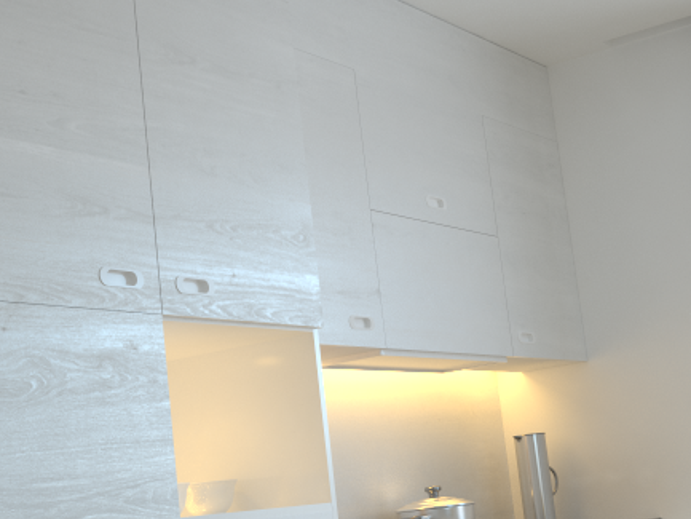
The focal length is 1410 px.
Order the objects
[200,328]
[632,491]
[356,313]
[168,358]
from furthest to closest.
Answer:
[632,491] > [356,313] > [168,358] > [200,328]

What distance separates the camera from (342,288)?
398 cm

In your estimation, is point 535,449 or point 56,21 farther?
point 535,449

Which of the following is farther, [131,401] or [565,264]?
[565,264]

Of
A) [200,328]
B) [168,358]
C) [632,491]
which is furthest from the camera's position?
[632,491]

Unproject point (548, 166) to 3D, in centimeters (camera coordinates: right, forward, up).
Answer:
(76, 531, 35)

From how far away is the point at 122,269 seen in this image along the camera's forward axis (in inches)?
116

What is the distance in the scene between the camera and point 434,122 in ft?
15.2

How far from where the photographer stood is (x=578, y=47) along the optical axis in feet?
17.3

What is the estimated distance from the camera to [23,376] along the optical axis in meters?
2.66

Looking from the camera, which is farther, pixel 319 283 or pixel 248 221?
pixel 319 283

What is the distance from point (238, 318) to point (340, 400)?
1384 millimetres

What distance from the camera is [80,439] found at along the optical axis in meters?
2.75

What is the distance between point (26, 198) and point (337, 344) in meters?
1.35

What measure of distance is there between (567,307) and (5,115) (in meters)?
2.90

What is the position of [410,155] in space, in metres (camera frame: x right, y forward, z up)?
(0.21, 4.45, 0.33)

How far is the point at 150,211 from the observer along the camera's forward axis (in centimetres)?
305

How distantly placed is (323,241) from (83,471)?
137 cm

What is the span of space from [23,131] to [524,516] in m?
2.93

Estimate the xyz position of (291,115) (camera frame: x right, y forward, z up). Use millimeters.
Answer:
(-136, 3571, 362)

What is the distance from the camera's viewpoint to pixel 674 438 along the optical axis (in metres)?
5.05

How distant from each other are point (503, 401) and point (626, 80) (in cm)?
131

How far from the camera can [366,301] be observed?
4.07 metres
